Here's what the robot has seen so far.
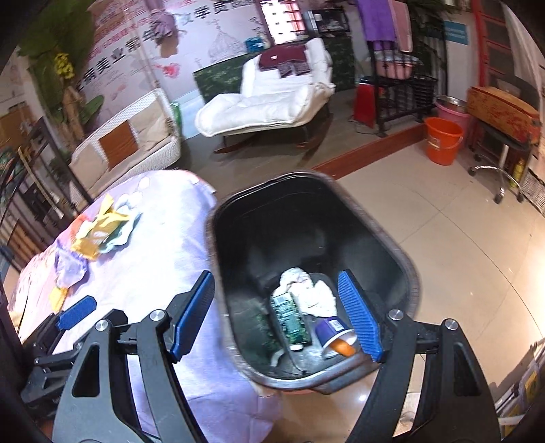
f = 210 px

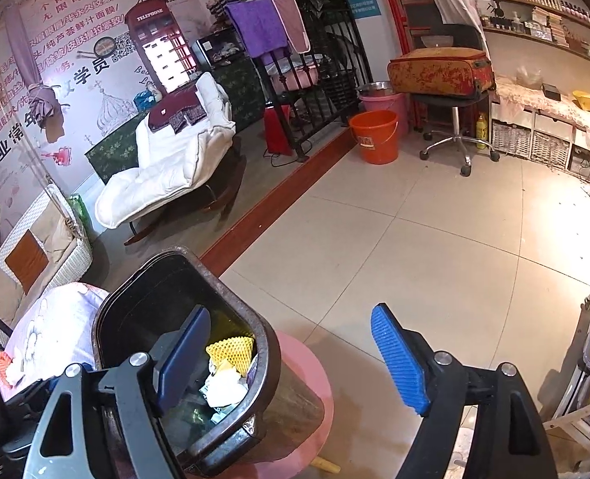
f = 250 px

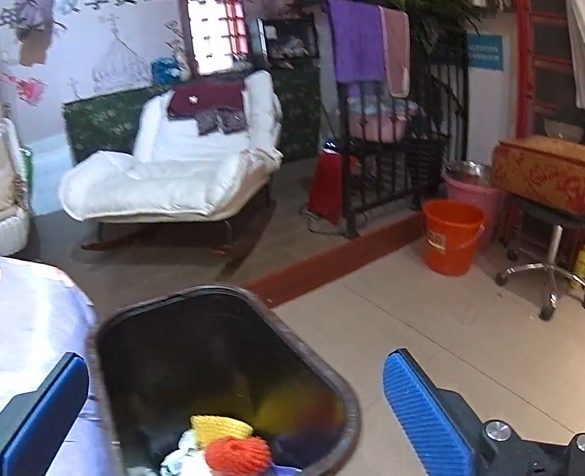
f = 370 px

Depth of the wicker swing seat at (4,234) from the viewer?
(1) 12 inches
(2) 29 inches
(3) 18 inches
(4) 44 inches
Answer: (4)
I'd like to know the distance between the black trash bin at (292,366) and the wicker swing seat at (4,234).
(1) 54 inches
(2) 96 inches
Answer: (1)
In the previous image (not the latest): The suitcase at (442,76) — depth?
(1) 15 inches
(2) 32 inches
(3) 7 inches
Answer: (2)
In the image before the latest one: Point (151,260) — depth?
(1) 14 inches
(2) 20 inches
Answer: (1)
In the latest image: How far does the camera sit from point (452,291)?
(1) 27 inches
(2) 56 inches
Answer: (2)
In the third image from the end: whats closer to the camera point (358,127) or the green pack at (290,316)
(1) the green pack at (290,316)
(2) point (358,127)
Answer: (1)
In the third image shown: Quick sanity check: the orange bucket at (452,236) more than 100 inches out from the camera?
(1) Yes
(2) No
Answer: (2)
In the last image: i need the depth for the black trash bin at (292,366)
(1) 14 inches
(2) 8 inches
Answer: (1)
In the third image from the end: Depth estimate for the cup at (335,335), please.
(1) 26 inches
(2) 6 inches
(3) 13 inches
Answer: (3)
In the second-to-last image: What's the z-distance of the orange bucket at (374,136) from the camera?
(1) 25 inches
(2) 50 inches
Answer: (2)
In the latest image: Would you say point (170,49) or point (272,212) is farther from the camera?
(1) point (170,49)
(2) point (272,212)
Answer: (1)
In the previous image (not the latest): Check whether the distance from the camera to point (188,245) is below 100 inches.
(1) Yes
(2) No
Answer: (1)
